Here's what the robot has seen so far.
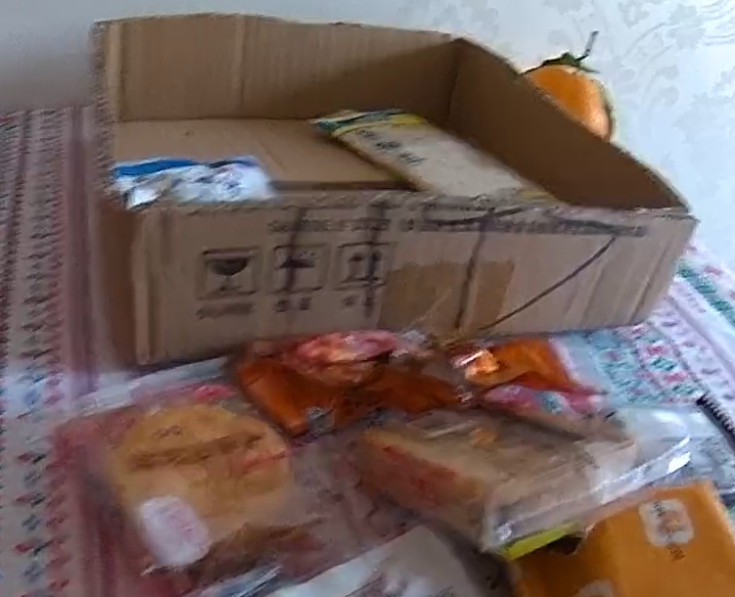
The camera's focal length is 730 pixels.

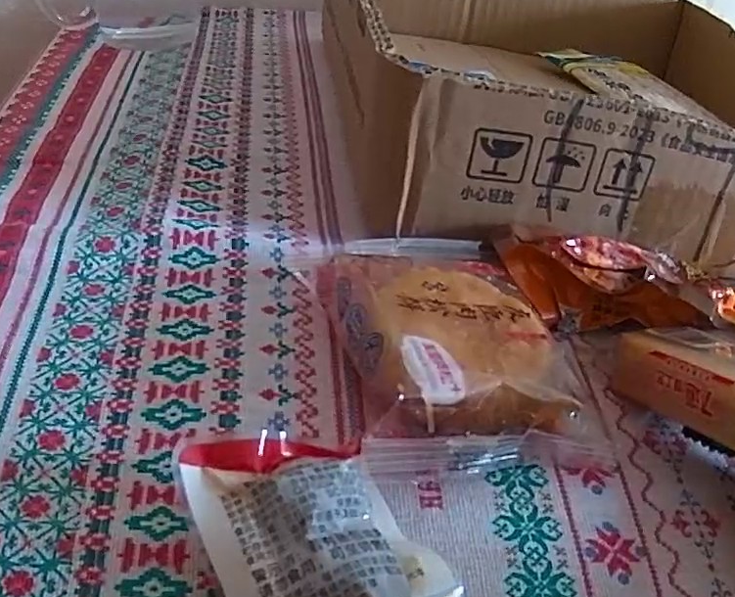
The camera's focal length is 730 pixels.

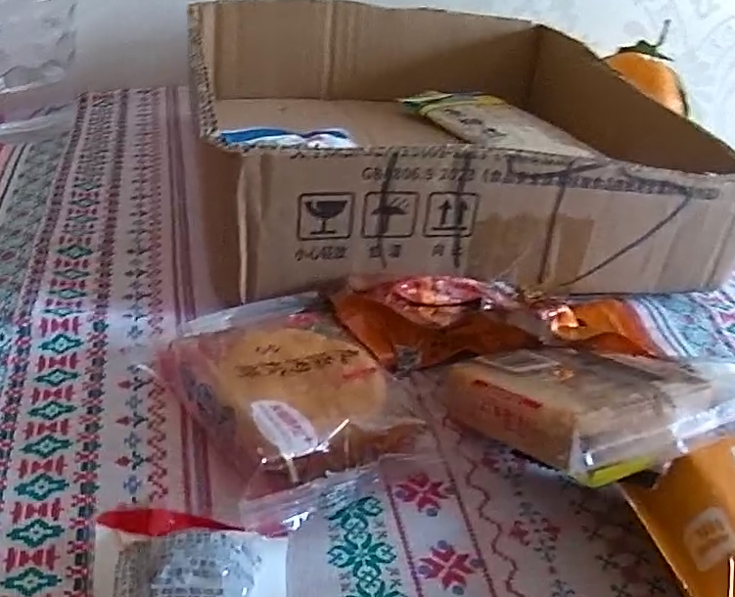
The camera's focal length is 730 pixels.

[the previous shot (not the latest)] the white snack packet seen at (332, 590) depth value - 13.6 cm.
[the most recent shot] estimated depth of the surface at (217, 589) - 14.2 cm.
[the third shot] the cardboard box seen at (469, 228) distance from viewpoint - 28.4 cm.
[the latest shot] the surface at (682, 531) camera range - 19.0 cm.
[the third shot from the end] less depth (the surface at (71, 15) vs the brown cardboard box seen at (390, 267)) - The brown cardboard box seen at (390, 267).
